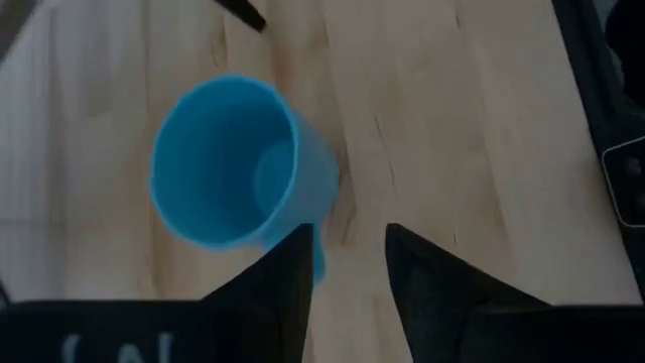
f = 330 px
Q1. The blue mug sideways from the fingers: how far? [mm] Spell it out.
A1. left by sixty-nine millimetres

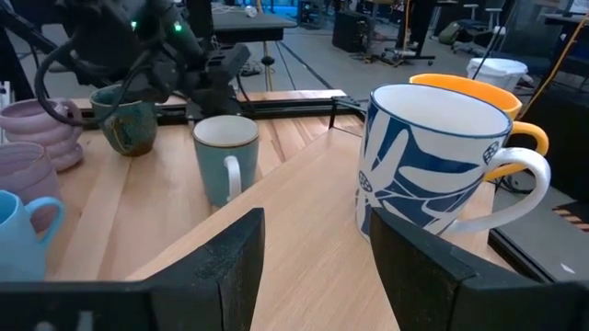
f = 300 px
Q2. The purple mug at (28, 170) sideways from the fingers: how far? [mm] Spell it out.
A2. left by three hundred twenty-six millimetres

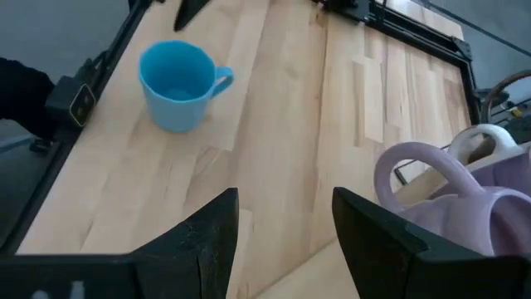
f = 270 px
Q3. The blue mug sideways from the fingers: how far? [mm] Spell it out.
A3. left by one hundred twenty-three millimetres

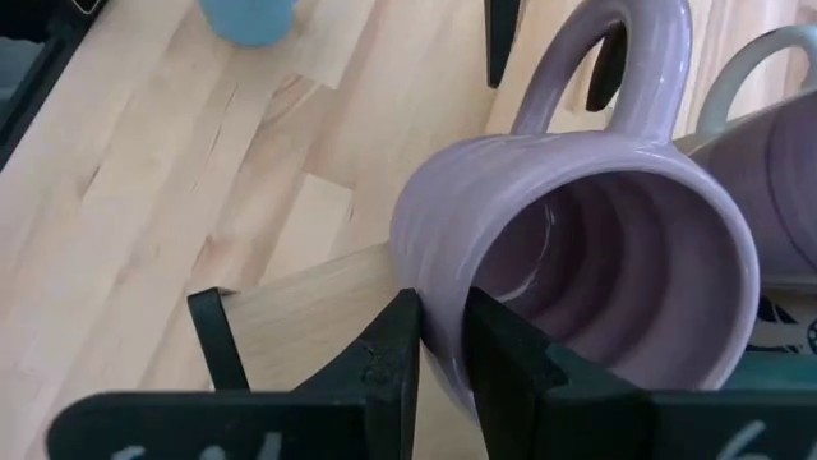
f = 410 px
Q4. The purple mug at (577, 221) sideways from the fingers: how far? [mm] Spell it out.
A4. right by fifty-two millimetres

